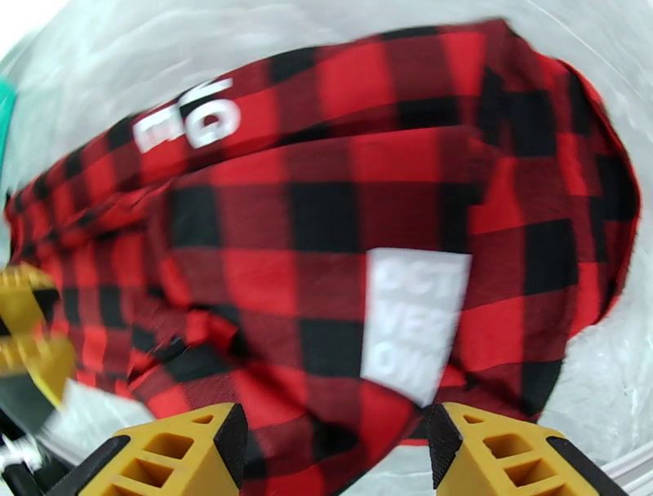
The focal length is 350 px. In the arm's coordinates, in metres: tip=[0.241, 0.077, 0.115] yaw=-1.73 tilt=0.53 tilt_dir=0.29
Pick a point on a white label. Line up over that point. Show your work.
White label: pixel (412, 323)
Where the gripper would land: (381, 343)
Gap right in the image ≈ 0.016 m
Gap up in the image ≈ 0.013 m
Image right, in the arm's axes = (cos(yaw), sin(yaw)) = (cos(-1.73), sin(-1.73)) = (-0.159, -0.987)
Image up, in the arm's axes = (-sin(yaw), cos(yaw)) = (0.987, -0.159)
Move = gap right × image right + gap up × image up = 0.016 × (-0.159, -0.987) + 0.013 × (0.987, -0.159) = (0.010, -0.018) m
Target = tip + move = (0.241, 0.077) + (0.010, -0.018) = (0.251, 0.059) m
Length of the move = √(0.010² + (-0.018)²) = 0.021 m
Lined up already (within 0.02 m)? 0.021 ≥ 0.02, so no
